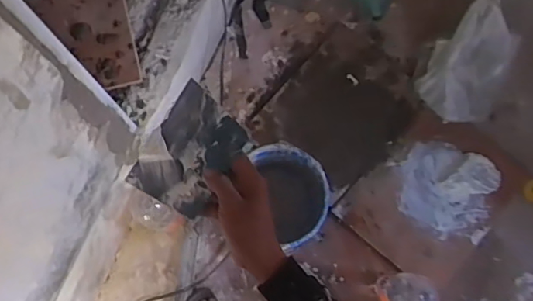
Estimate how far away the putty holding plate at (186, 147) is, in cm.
60.0
